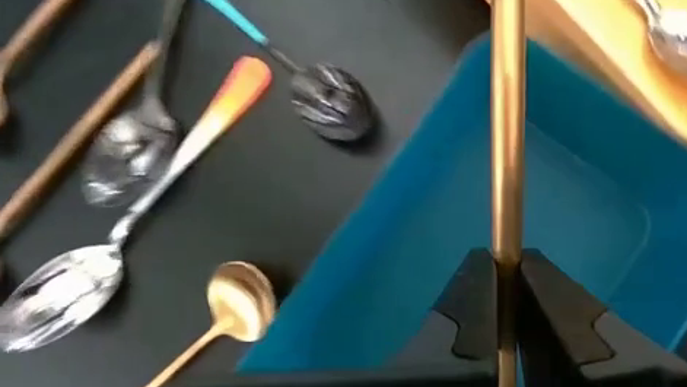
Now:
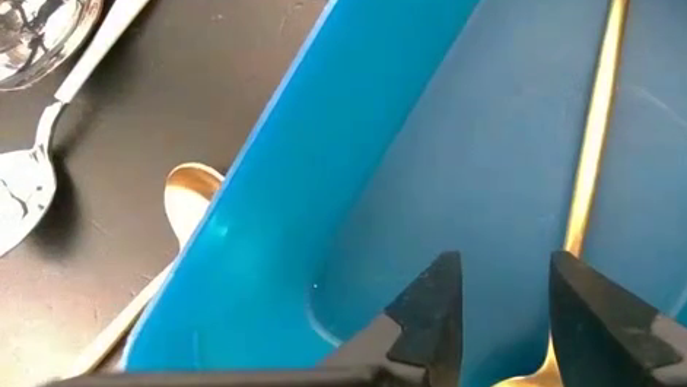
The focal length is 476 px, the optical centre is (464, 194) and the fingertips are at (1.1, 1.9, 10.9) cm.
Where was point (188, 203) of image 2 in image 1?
[231, 291]
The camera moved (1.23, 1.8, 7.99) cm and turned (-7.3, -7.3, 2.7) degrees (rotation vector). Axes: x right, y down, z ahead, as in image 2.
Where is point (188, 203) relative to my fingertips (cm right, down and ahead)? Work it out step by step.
Match in image 1: (231, 291)
Lens distortion: small
With the camera's turn undone = (231, 291) rotated by (7.3, 7.3, -2.7) degrees = (309, 234)
Parallax in x = 309 − 188 = 121 px
Pixels from centre = 309 − 464 = -155 px
Depth = (focal length × move right − pixels from centre × move ahead) / parallax = (476 × 1.23 − (-155) × 7.99) / 121 = (585.48 − (-1238.45)) / 121 = 1823.93 / 121 = 15.1 cm
Right of the camera = (x − centre x) × depth / focal length = (188 − 464) × 15.1 / 476 = -8.8 cm
Down from the camera = (y − centre y) × depth / focal length = (203 − 194) × 15.1 / 476 = 0.3 cm
From the fingertips = (right, down, depth) − fingertips = (-8.8, 0.3, 15.1) − (1.1, 1.9, 10.9) = (-9.9, -1.6, 4.2) cm
Between the fingers? no
